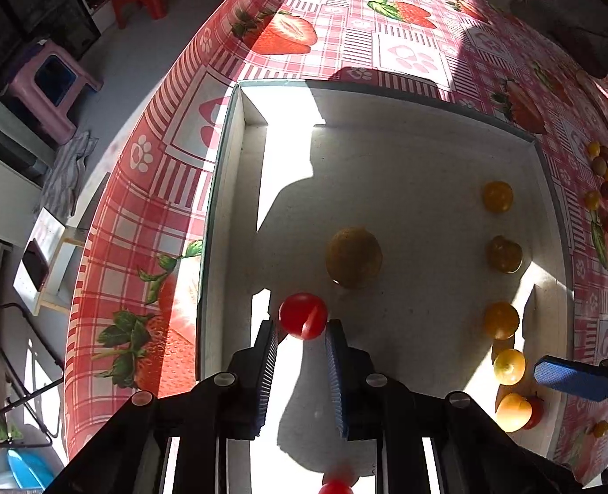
depth check: the surface at 447,268 vs the surface at 266,322, which is farther
=> surface at 447,268
depth check: the surface at 340,242 vs the surface at 260,370, which is farther
=> surface at 340,242
depth check: the surface at 530,315 vs the surface at 95,283, which is farther
=> surface at 530,315
How far from the camera would you say the surface at 465,261 is in cm? Number only.
=> 13.9
Tell me how far it is between the surface at 95,283 and the surface at 465,261. (in cm) Number only.
=> 19.0
Not the pixel distance, the real one: how far is the surface at 447,268 from the surface at 266,322 in cm? Number only.
=> 10.1
